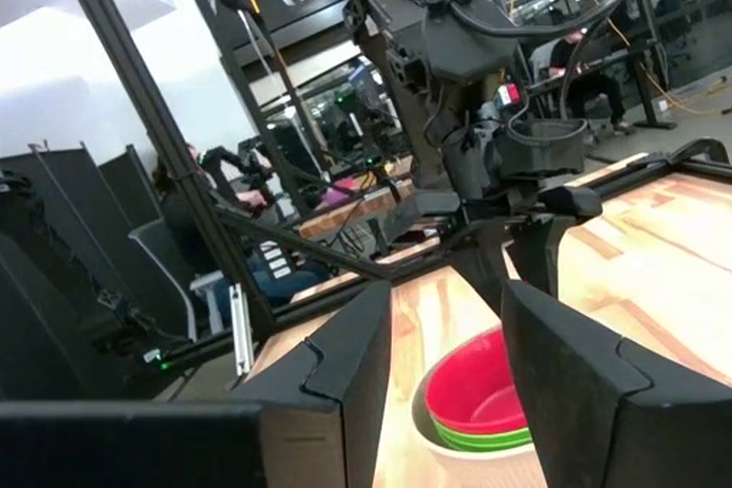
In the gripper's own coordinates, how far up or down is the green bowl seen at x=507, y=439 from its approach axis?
13.7 cm down.
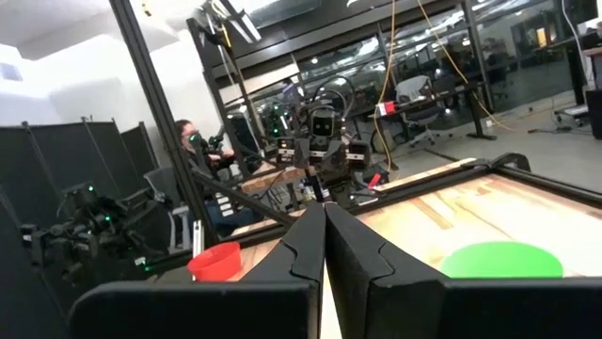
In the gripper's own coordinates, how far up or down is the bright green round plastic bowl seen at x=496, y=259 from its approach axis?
18.4 cm down.
